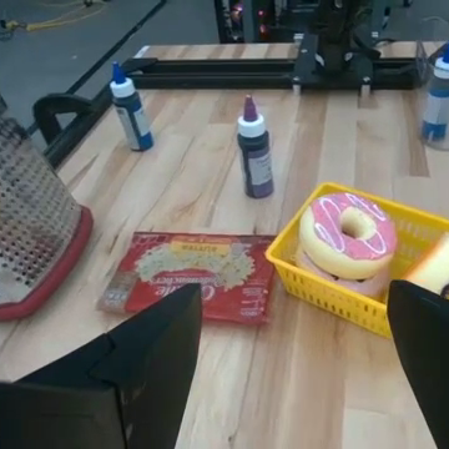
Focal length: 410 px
The pink-iced donut located at (352, 231) sits 25.2 cm from the gripper's fingertips.
